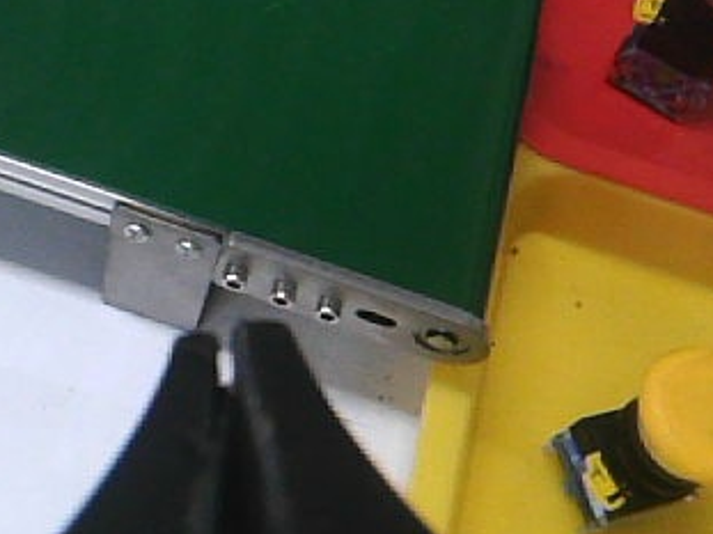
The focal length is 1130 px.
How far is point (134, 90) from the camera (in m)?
0.341
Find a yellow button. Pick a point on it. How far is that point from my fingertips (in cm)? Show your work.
Where the fingertips would meet: pixel (251, 418), depth ≈ 11.7 cm
Yellow button: pixel (704, 411), depth ≈ 29.8 cm
Forward = object depth − fingertip depth = 29.8 − 11.7 = 18.1 cm
Right of the fingertips ≈ 12.4 cm
Down from the fingertips ≈ 4.7 cm
Distance = √(forward² + right² + down²) = √(18.1² + 12.4² + 4.7²) = 22.4 cm
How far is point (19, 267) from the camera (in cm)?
38.1
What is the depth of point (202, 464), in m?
0.087
